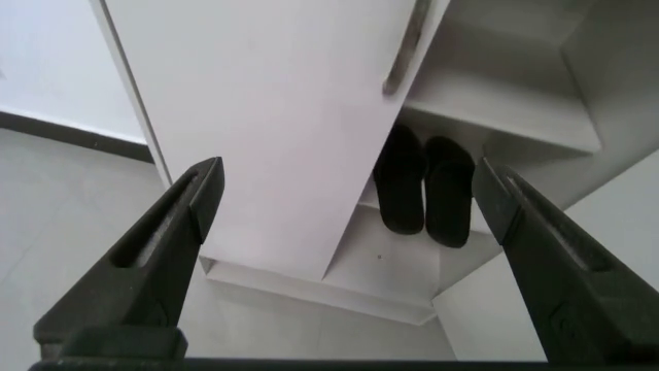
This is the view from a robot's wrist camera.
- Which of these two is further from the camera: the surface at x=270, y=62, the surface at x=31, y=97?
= surface at x=31, y=97
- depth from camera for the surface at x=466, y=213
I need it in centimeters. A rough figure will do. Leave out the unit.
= 54
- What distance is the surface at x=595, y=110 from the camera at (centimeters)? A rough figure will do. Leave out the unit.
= 40
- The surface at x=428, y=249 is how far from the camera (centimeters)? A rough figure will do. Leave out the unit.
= 74
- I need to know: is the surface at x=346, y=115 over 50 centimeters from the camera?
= Nope.
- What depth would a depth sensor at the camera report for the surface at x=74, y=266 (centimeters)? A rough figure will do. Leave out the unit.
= 74
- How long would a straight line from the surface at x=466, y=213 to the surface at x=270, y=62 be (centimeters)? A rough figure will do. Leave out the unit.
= 40
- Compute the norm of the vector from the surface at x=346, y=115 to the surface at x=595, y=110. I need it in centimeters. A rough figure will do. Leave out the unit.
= 31
